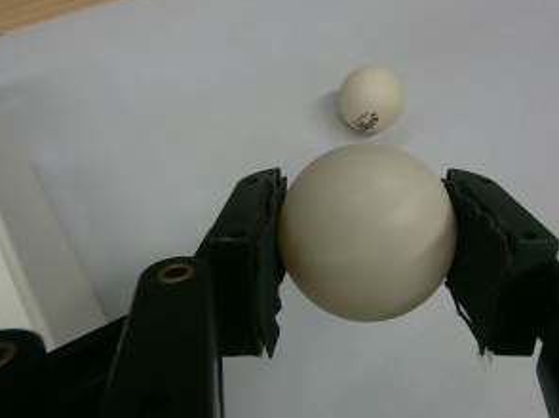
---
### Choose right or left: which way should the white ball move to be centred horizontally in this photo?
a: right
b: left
b

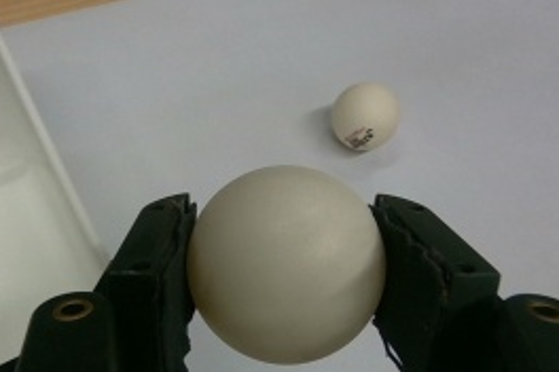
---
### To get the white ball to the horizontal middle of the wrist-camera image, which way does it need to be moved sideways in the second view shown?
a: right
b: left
b

